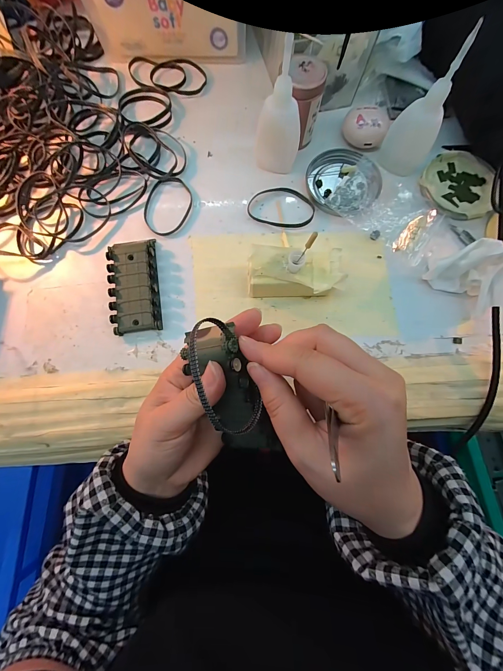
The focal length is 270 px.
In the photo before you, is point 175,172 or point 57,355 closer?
point 57,355

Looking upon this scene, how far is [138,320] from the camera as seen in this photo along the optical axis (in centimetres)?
24.9

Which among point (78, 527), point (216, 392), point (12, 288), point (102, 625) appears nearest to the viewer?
point (216, 392)

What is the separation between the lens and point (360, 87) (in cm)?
31.0

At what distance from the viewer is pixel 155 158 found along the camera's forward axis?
30.0 cm

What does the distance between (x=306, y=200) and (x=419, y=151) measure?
11.9 centimetres

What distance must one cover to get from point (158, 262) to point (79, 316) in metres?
0.092

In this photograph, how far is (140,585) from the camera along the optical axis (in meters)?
0.235

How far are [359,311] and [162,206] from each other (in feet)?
0.762

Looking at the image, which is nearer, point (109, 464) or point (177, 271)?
point (109, 464)

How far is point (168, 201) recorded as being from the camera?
0.949 feet

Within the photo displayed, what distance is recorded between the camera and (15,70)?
0.962ft

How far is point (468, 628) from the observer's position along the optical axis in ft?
0.562

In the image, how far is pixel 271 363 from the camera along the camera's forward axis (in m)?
0.151

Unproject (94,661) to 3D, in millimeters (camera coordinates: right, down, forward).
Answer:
(-121, 252, 209)

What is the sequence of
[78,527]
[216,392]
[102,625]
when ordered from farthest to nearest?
1. [102,625]
2. [78,527]
3. [216,392]

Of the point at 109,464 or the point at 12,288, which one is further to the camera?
the point at 12,288

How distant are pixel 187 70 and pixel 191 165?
0.139 meters

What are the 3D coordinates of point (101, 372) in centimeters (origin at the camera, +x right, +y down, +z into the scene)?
(-13.8, 3.4, 24.7)

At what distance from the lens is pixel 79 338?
25.7 centimetres

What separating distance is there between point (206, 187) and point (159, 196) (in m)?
0.051

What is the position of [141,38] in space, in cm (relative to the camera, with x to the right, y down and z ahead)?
(-12.7, -34.3, 31.2)

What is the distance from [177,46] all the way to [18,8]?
176mm
